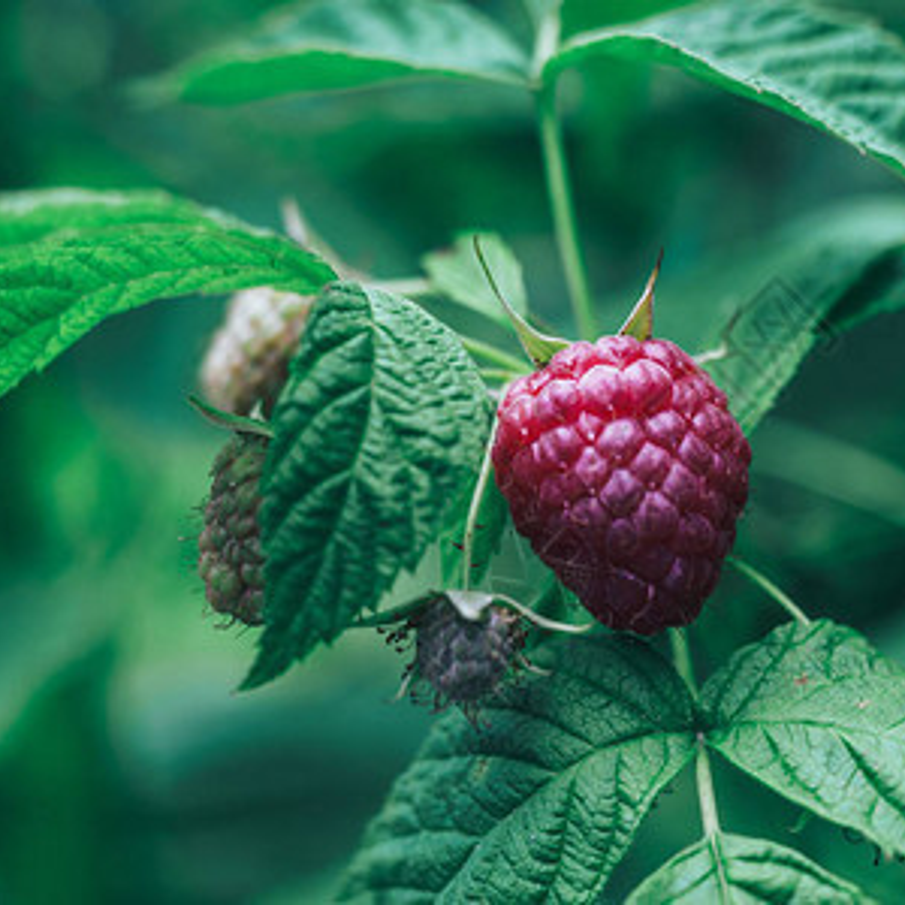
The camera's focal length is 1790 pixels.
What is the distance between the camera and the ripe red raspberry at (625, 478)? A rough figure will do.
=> Somewhere near 13 cm.
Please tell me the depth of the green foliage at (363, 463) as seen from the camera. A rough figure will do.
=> The green foliage at (363, 463) sits about 12 cm away.
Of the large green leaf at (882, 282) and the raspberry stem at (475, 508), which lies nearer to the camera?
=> The raspberry stem sits closer.
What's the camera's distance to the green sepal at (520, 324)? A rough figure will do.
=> Depth: 13 cm.
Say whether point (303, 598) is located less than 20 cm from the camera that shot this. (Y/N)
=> Y
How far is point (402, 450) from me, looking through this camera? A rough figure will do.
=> About 12 cm from the camera.
